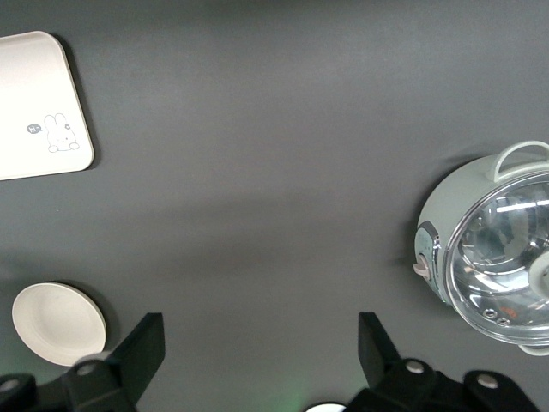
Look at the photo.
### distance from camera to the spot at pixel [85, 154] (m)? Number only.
0.568

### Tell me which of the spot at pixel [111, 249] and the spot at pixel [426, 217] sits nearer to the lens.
spot at pixel [426, 217]

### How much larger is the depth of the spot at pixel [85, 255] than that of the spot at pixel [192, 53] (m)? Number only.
0.133

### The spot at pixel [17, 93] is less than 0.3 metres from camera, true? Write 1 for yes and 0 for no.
0

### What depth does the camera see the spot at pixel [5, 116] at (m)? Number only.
0.562

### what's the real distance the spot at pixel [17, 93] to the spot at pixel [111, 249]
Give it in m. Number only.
0.304

